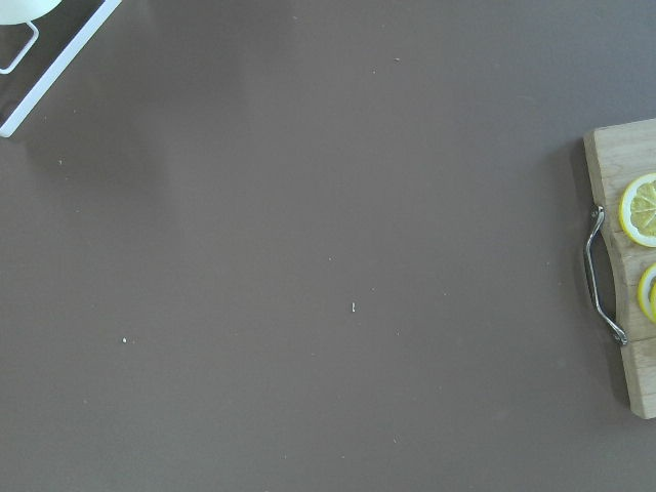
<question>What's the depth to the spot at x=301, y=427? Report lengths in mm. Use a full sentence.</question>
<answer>Seen from the camera, the spot at x=301, y=427 lies at a depth of 389 millimeters.</answer>
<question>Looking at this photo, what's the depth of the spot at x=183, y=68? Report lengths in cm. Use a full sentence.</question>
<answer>The spot at x=183, y=68 is at a depth of 38.9 centimeters.</answer>
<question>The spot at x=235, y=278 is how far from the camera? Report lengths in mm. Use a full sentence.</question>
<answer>The distance from the camera to the spot at x=235, y=278 is 389 millimeters.</answer>
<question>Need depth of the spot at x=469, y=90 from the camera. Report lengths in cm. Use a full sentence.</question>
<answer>Along the camera's viewing axis, the spot at x=469, y=90 is 39.6 centimeters out.</answer>
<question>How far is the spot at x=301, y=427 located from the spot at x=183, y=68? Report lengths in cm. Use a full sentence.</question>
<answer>Going straight from the spot at x=301, y=427 to the spot at x=183, y=68 covers 30.9 centimeters.</answer>
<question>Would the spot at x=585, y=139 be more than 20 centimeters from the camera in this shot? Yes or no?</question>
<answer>Yes</answer>
